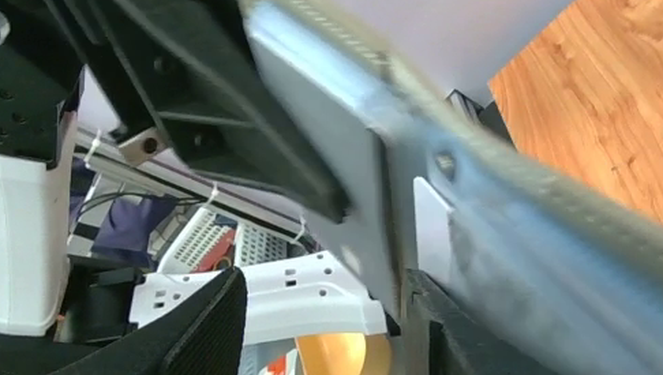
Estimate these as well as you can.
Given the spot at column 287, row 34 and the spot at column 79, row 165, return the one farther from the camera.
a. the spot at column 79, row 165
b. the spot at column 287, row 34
a.

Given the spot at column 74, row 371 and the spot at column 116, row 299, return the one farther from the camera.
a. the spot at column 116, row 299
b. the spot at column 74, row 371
a.

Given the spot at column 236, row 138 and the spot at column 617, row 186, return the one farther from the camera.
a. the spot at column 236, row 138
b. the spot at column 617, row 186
b.

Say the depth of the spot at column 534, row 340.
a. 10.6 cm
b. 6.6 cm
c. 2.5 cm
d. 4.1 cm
a.

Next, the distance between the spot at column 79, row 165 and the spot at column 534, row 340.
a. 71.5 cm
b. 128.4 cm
a.

